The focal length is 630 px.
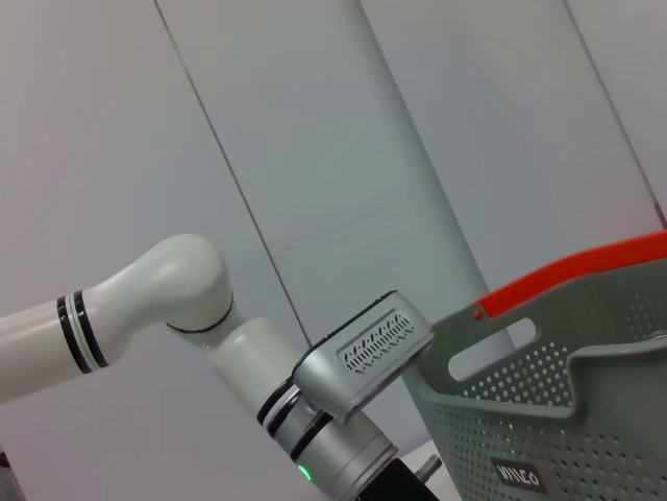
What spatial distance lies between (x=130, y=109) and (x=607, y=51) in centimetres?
58.8

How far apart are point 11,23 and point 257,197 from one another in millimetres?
382

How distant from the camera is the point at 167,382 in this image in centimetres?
82.8

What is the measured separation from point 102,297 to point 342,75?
59.6 cm

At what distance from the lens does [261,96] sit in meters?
0.91

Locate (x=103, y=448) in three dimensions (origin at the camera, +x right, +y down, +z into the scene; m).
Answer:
(-0.295, 0.244, 0.797)

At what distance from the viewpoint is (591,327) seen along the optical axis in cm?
66.4

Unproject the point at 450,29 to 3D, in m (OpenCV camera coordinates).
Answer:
(0.143, -0.288, 0.819)

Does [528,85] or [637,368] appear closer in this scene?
[637,368]

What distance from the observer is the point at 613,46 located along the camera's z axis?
62.3cm

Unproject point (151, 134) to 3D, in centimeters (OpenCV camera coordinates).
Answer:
(-25.4, -16.0, 85.7)

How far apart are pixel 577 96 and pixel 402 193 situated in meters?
0.33

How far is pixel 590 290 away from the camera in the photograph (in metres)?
0.66

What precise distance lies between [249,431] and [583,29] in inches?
24.74

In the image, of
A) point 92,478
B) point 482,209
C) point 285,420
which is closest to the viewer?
point 285,420

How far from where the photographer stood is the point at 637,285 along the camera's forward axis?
61.5cm

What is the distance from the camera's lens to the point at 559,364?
66.3 cm

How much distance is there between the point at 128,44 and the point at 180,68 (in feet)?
0.24

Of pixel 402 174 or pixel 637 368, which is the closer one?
pixel 637 368

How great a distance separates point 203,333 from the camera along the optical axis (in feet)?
1.63

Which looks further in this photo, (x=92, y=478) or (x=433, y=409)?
(x=92, y=478)

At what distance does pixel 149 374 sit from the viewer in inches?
32.37

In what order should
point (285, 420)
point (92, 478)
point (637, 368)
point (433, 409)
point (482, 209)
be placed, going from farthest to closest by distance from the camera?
1. point (482, 209)
2. point (92, 478)
3. point (433, 409)
4. point (285, 420)
5. point (637, 368)
